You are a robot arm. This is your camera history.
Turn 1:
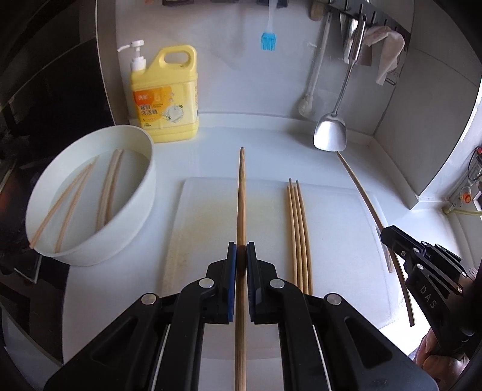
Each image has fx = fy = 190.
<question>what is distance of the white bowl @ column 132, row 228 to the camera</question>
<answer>217 mm.</answer>
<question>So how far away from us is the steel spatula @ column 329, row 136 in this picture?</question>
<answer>389 mm.</answer>
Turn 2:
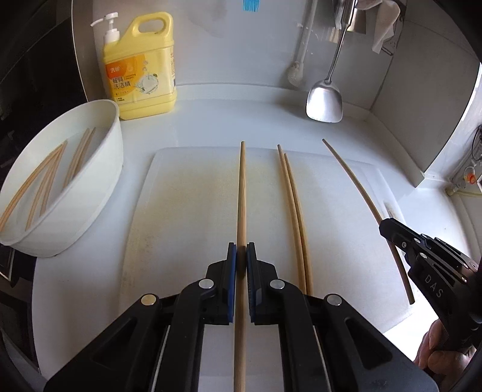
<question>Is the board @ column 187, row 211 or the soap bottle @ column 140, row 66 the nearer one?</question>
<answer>The board.</answer>
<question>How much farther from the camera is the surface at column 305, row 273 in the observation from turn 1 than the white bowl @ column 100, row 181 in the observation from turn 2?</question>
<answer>56 mm.</answer>
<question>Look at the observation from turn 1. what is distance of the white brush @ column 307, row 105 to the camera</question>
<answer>395 mm.</answer>
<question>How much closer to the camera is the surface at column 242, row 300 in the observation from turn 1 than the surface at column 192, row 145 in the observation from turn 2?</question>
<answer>168 mm.</answer>
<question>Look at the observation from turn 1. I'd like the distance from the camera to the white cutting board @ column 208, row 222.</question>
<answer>261 mm.</answer>
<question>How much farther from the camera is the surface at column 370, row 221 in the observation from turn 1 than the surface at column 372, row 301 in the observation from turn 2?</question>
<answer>141 mm.</answer>
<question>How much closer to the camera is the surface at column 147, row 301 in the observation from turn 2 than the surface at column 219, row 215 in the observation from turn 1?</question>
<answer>210 mm.</answer>
